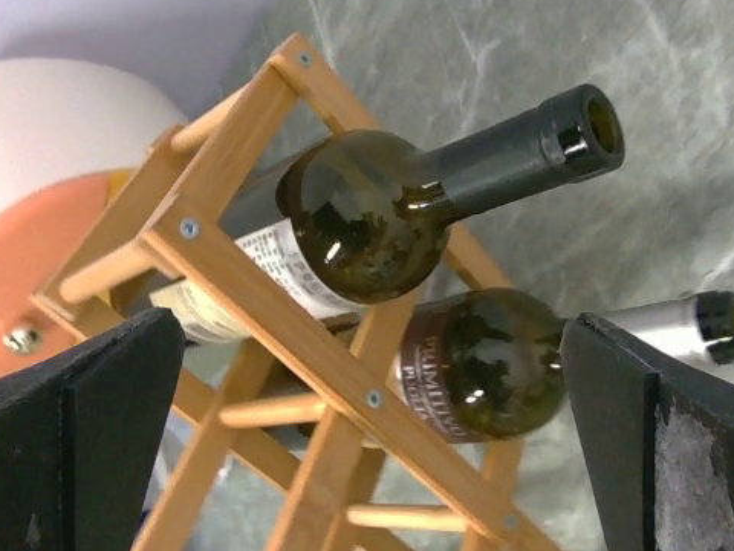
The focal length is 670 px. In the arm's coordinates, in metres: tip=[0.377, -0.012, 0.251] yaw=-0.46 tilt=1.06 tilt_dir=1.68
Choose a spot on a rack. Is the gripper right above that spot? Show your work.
Rack: at (248, 285)
Going straight down, the gripper lands at: (730, 265)
Error right in the image ≈ -0.101 m
Error up in the image ≈ -0.001 m
Image right, in the arm's axes = (cos(yaw), sin(yaw)) = (cos(-0.46), sin(-0.46)) = (0.896, -0.444)
Image up, in the arm's axes = (-sin(yaw), cos(yaw)) = (0.444, 0.896)
Move = error right · image right + error up · image up = -0.101 · (0.896, -0.444) + (-0.001) · (0.444, 0.896) = (-0.091, 0.044) m
Target = tip + move = (0.377, -0.012) + (-0.091, 0.044) = (0.286, 0.032) m
Length of the move = √((-0.091)² + 0.044²) = 0.101 m
Lined up (within 0.02 m)? 0.101 ≥ 0.02, so no
